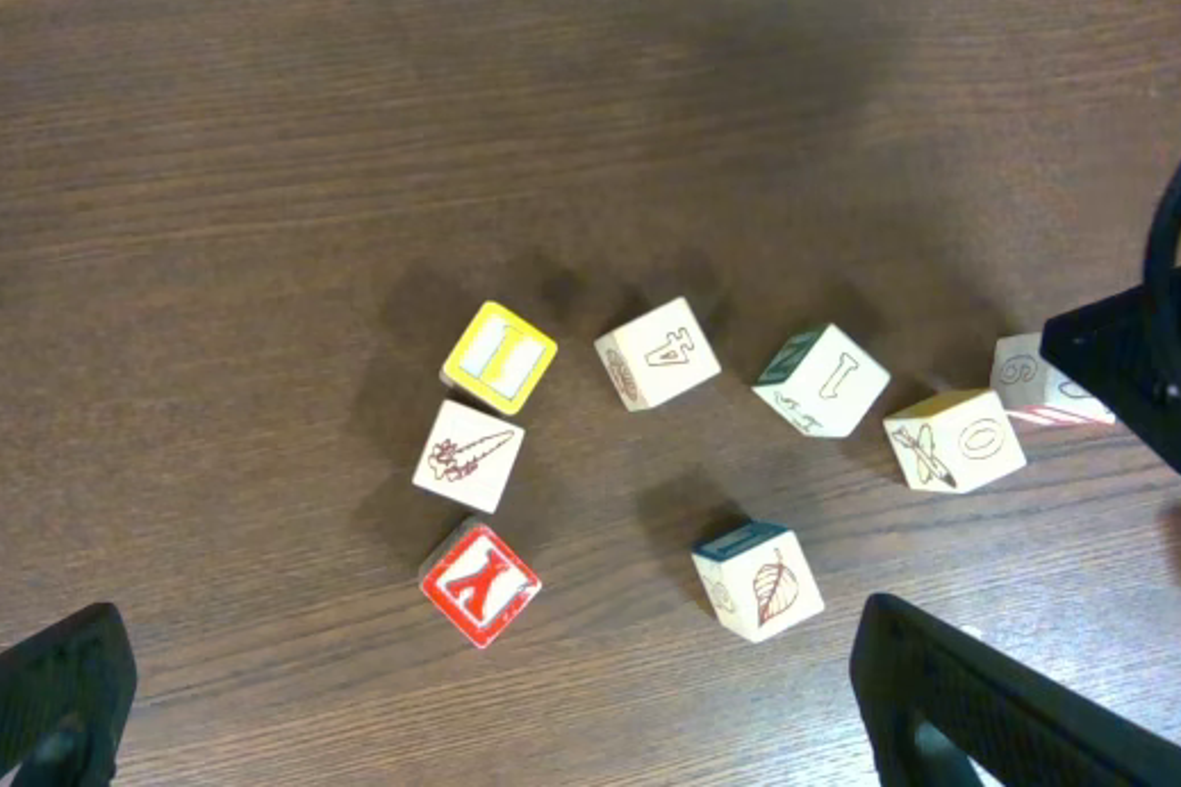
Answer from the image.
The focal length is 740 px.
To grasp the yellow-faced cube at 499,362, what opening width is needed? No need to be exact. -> Measured across, the yellow-faced cube at 499,362 comes to 3 centimeters.
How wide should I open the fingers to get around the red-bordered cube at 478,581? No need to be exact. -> The red-bordered cube at 478,581 measures 3 centimeters across.
